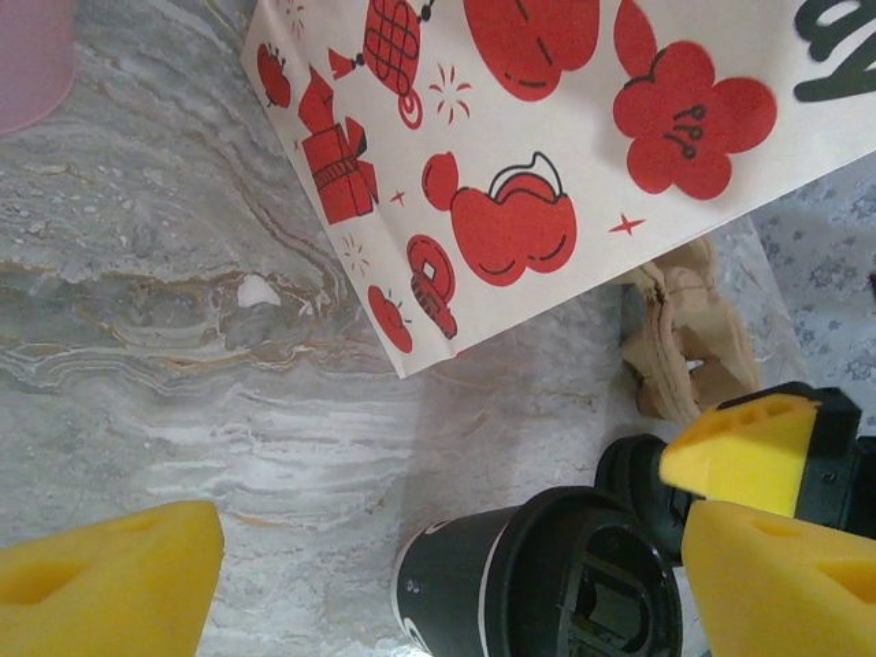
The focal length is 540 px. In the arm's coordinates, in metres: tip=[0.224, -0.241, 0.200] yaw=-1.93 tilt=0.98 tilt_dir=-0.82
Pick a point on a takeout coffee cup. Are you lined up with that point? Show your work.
Takeout coffee cup: at (555, 575)
Going straight down, the gripper lands at: (222, 543)
Offset right in the image ≈ 0.082 m
Offset up in the image ≈ -0.011 m
Image right, in the arm's axes = (cos(yaw), sin(yaw)) = (cos(-1.93), sin(-1.93)) = (-0.352, -0.936)
Image up, in the arm's axes = (-sin(yaw), cos(yaw)) = (0.936, -0.352)
Move = offset right × image right + offset up × image up = 0.082 × (-0.352, -0.936) + (-0.011) × (0.936, -0.352) = (-0.039, -0.073) m
Goal = tip + move = (0.224, -0.241) + (-0.039, -0.073) = (0.185, -0.314) m
Length of the move = √((-0.039)² + (-0.073)²) = 0.083 m
Lined up (within 0.02 m)? 0.083 ≥ 0.02, so no
